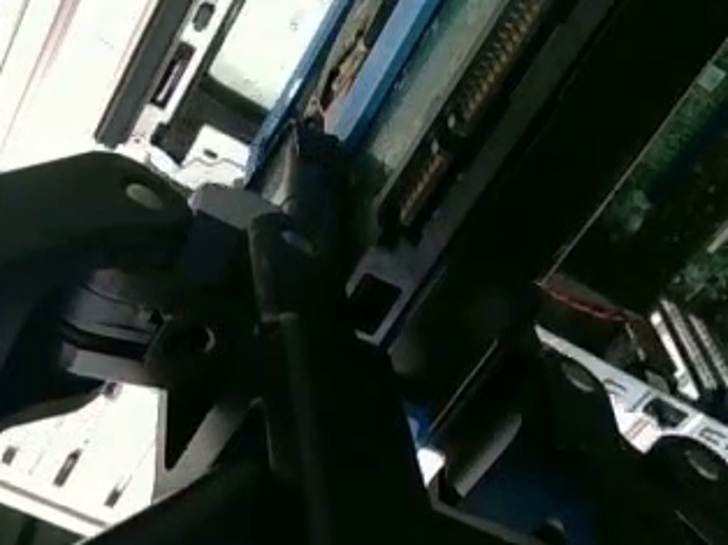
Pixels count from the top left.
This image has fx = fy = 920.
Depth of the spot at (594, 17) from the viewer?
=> 11.2 cm.
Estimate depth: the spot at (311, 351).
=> 9.3 cm.
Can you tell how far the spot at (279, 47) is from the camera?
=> 32.7 cm.
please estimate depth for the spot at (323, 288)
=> 10.9 cm.
